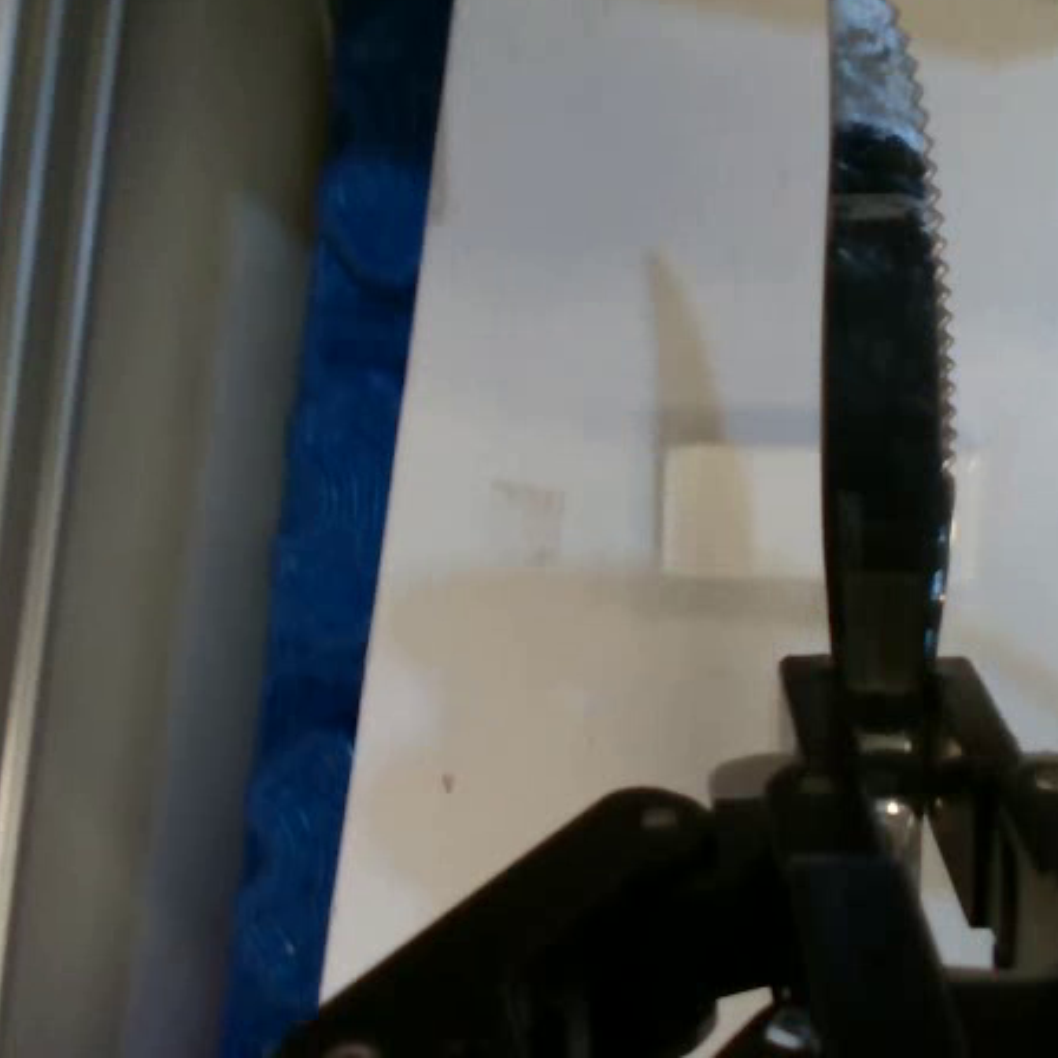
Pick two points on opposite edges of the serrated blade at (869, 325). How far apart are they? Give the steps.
Physical size ≈ 1.3 cm
Edges: (823, 325), (945, 325)
Size in the image = 945 − 823 = 122 px
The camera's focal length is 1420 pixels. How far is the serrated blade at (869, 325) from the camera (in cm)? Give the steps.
Distance = focal length × physical size ÷ size in the image = 1420 × 1.3 ÷ 122 = 15.1 cm
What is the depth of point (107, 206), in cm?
43.4
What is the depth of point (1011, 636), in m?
0.330
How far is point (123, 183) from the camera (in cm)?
44.1
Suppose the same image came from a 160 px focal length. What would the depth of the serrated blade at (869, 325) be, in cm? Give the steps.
Distance = focal length × physical size ÷ size in the image = 160 × 1.3 ÷ 122 = 1.7 cm
